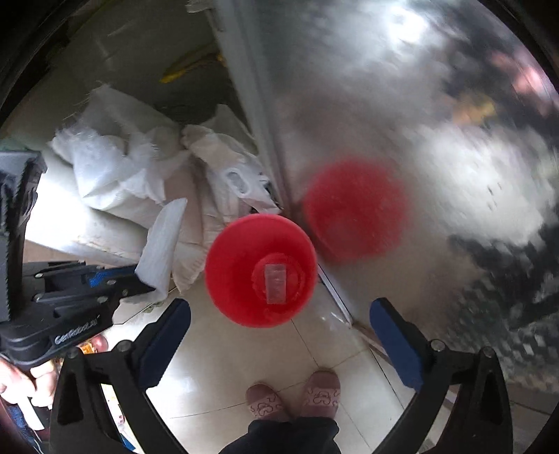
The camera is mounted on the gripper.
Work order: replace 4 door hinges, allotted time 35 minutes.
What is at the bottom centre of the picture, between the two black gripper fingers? It is a person's feet in patterned shoes.
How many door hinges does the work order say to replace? 4 door hinges
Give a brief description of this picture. A wide-angle view looks down past black gripper fingers at a round red container on a tiled floor, with white plastic bags, a shiny metal surface and a person's feet nearby.
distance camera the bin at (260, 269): 59.9 cm
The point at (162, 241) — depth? 16.4 cm
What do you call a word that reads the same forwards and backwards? A palindrome
